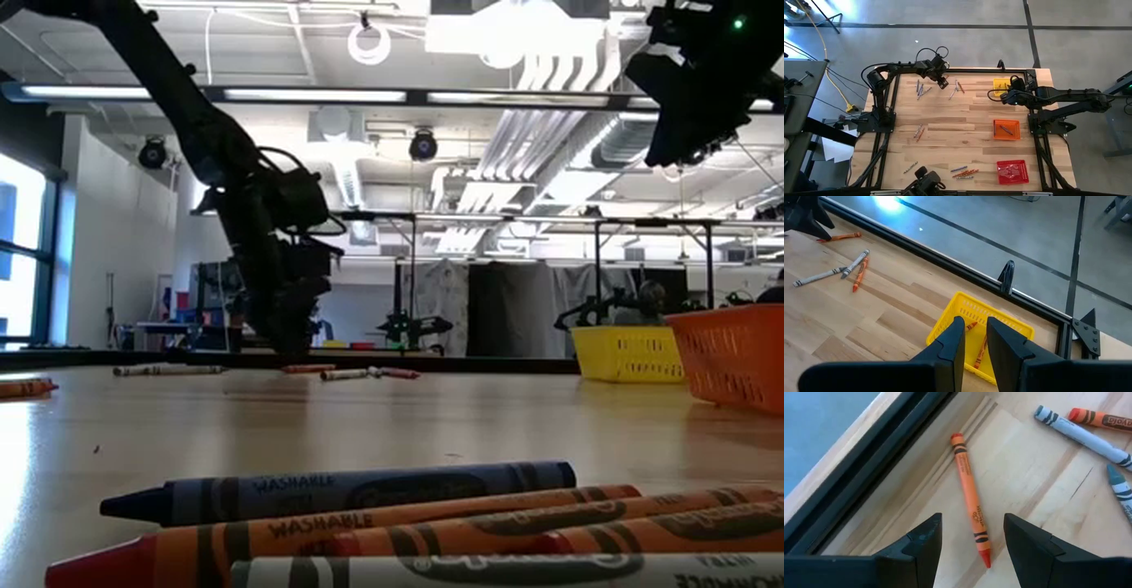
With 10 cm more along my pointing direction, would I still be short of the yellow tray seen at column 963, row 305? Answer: yes
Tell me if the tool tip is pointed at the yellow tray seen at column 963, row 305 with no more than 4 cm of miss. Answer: no
